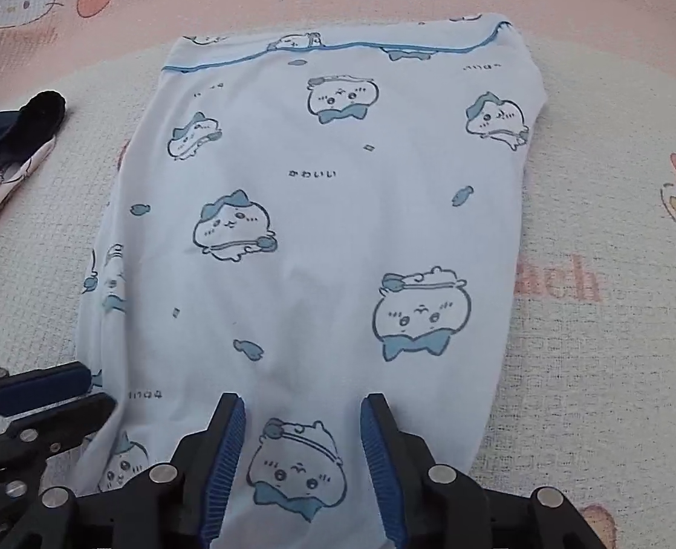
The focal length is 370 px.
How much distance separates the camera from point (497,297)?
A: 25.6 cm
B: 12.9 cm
B: 12.9 cm
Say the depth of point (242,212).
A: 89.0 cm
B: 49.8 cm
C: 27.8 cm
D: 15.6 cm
D: 15.6 cm
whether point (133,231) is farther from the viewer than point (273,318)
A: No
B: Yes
B: Yes
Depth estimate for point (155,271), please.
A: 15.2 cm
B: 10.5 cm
A: 15.2 cm
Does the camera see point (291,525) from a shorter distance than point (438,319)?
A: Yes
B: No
A: Yes
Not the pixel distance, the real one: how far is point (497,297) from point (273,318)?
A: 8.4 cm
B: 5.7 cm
A: 8.4 cm
